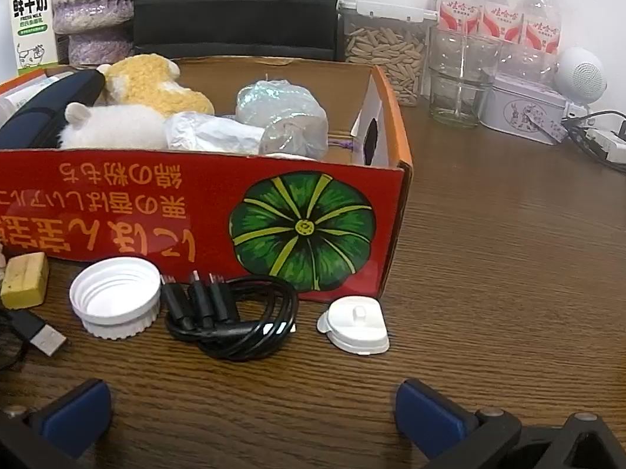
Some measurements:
To widen the gap between the green pumpkin and the white tissue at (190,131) by moving only the green pumpkin, should it be shoved right or left in the image?
right
Would lifting the yellow sponge block at (27,272) straight up in the picture leave it on the left side of the image?
yes
If you stood facing the lens, would the yellow sponge block at (27,272) be on your right compared to the white tissue?
yes
